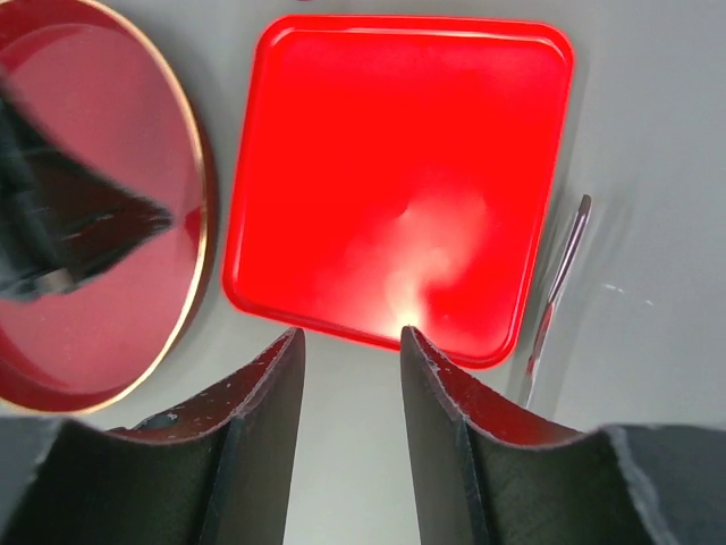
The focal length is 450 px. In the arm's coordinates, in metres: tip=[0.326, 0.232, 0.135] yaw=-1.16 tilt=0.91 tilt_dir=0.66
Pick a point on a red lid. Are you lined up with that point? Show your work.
Red lid: pixel (402, 136)
Going straight down, the gripper lands at: (416, 311)
Offset right in the picture: about -0.008 m
Offset up in the picture: about 0.102 m
Picture right, in the arm's axes = (cos(yaw), sin(yaw)) = (cos(-1.16), sin(-1.16)) = (0.399, -0.917)
Picture up, in the arm's axes = (-sin(yaw), cos(yaw)) = (0.917, 0.399)
Move = offset right * picture right + offset up * picture up = -0.008 * (0.399, -0.917) + 0.102 * (0.917, 0.399) = (0.090, 0.048) m
New position = tip + move = (0.326, 0.232) + (0.090, 0.048) = (0.416, 0.280) m
Distance to move = sqrt(0.090^2 + 0.048^2) = 0.102 m
Lined up (within 0.02 m)? 0.102 >= 0.02, so no
